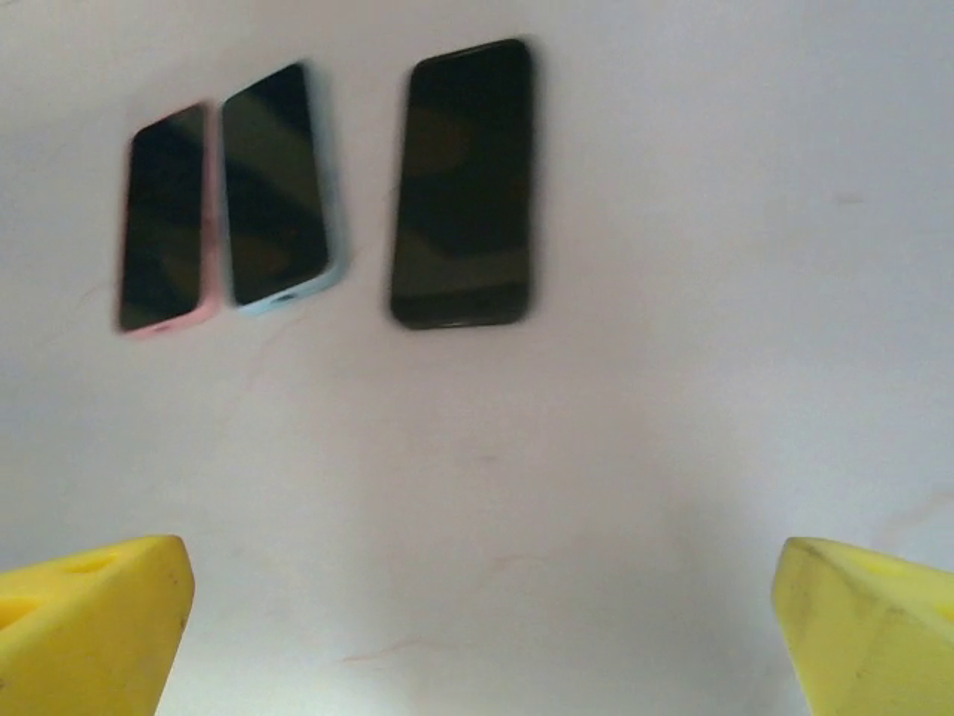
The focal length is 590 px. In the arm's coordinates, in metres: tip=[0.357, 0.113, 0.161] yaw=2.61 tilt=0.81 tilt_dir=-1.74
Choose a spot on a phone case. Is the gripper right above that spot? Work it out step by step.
Phone case: pixel (210, 284)
Going straight down, the gripper lands at: (612, 542)
Offset right in the image ≈ -0.218 m
Offset up in the image ≈ 0.136 m
Image right, in the arm's axes = (cos(yaw), sin(yaw)) = (cos(2.61), sin(2.61)) = (-0.862, 0.507)
Image up, in the arm's axes = (-sin(yaw), cos(yaw)) = (-0.507, -0.862)
Move = offset right × image right + offset up × image up = -0.218 × (-0.862, 0.507) + 0.136 × (-0.507, -0.862) = (0.119, -0.228) m
New position = tip + move = (0.357, 0.113) + (0.119, -0.228) = (0.476, -0.115) m
Length of the move = √(0.119² + (-0.228)²) = 0.257 m
Lined up (within 0.02 m)? 0.257 ≥ 0.02, so no
